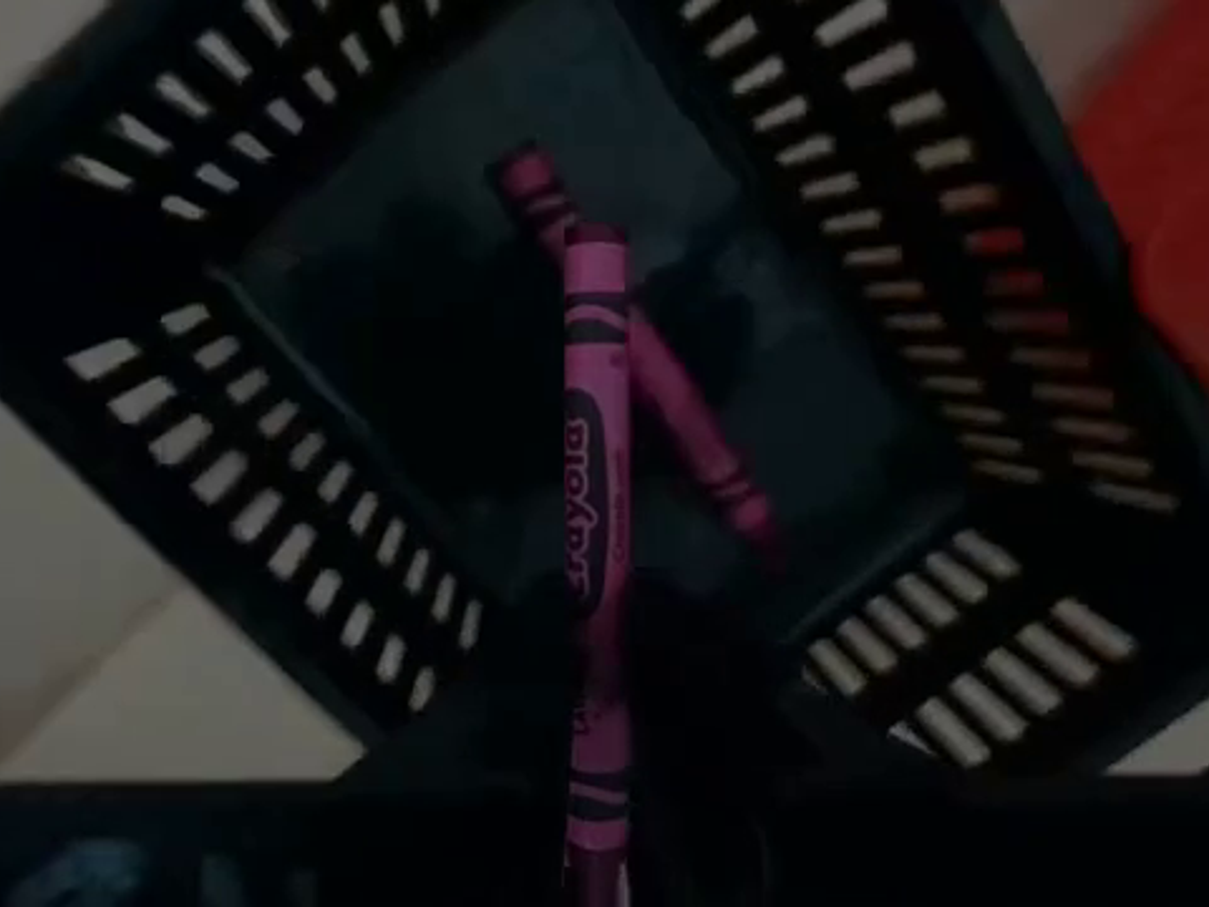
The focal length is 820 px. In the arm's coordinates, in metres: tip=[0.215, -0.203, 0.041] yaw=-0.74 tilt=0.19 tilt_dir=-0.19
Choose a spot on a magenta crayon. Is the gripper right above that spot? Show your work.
Magenta crayon: at (610, 527)
Spot straight below the gripper: (543, 500)
Offset right in the picture ≈ -0.002 m
Offset up in the picture ≈ 0.014 m, after correcting for the viewing angle (in raw pixels, the point is below the landing spot)
Picture right, in the arm's axes = (cos(yaw), sin(yaw)) = (cos(-0.74), sin(-0.74)) = (0.738, -0.674)
Picture up, in the arm's axes = (-sin(yaw), cos(yaw)) = (0.674, 0.738)
Move = offset right · picture right + offset up · picture up = -0.002 · (0.738, -0.674) + 0.014 · (0.674, 0.738) = (0.008, 0.012) m
New position = tip + move = (0.215, -0.203) + (0.008, 0.012) = (0.223, -0.191) m
Length of the move = √(0.008² + 0.012²) = 0.014 m
Lined up (within 0.02 m)? 0.014 < 0.02, so yes
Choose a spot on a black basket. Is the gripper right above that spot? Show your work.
Black basket: at (1046, 580)
Spot straight below the gripper: (543, 500)
Offset right in the picture ≈ 0.083 m
Offset up in the picture ≈ -0.009 m
Picture right, in the arm's axes = (cos(yaw), sin(yaw)) = (cos(-0.74), sin(-0.74)) = (0.738, -0.674)
Picture up, in the arm's axes = (-sin(yaw), cos(yaw)) = (0.674, 0.738)
Move = offset right · picture right + offset up · picture up = 0.083 · (0.738, -0.674) + (-0.009) · (0.674, 0.738) = (0.055, -0.063) m
New position = tip + move = (0.215, -0.203) + (0.055, -0.063) = (0.270, -0.266) m
Length of the move = √(0.055² + (-0.063)²) = 0.084 m
Lined up (within 0.02 m)? 0.084 ≥ 0.02, so no
